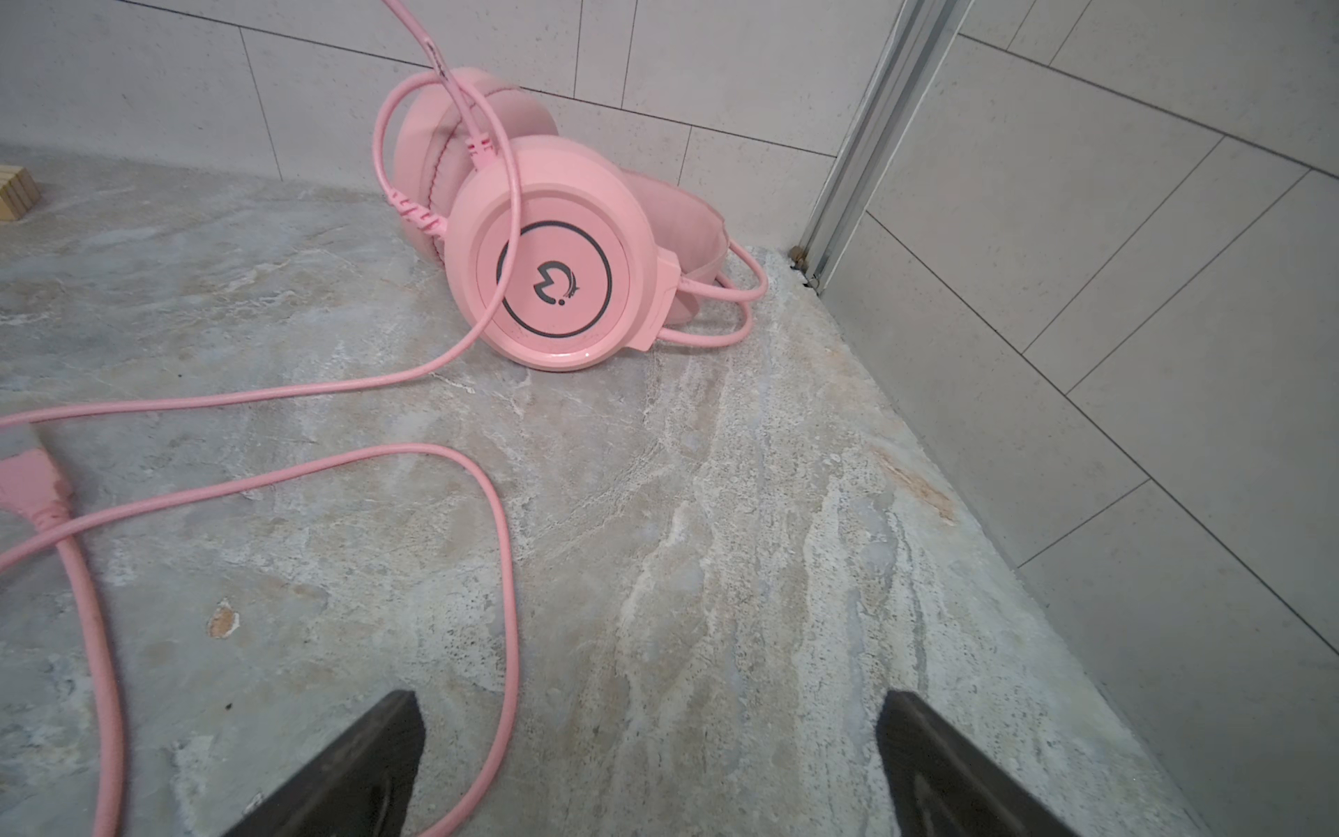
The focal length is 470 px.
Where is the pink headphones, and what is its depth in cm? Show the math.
Pixel: (621, 254)
Opposite edges: (467, 319), (582, 145)
Apparent size = sqrt((582 - 467)^2 + (319 - 145)^2) = 209 px
Real size: about 8.9 cm
Depth = focal length * real size / apparent size = 470 * 8.9 / 209 = 20.0 cm
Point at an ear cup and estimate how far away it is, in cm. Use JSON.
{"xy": [429, 164], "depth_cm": 22.5}
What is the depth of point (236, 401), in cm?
20.2
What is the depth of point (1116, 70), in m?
0.26
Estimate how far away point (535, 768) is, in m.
0.14
